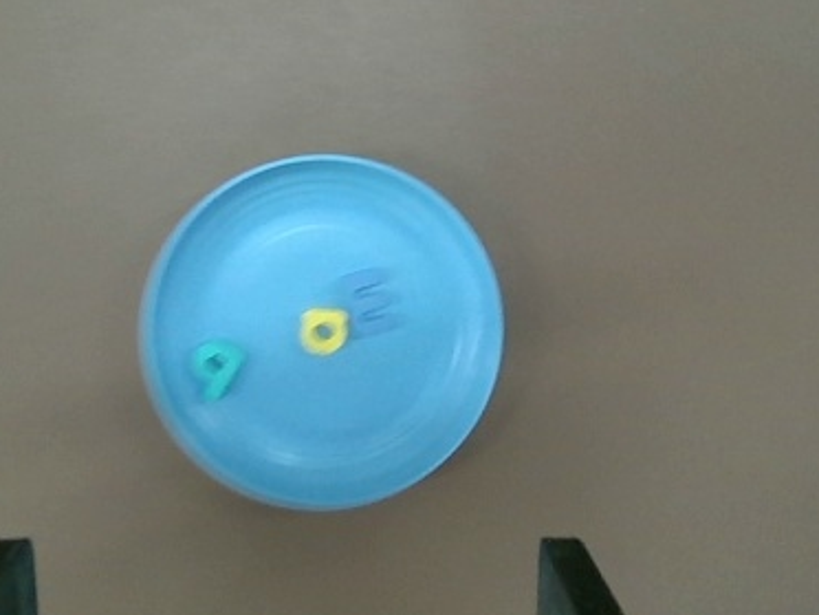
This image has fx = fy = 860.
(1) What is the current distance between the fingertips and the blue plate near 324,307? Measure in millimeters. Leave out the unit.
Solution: 324
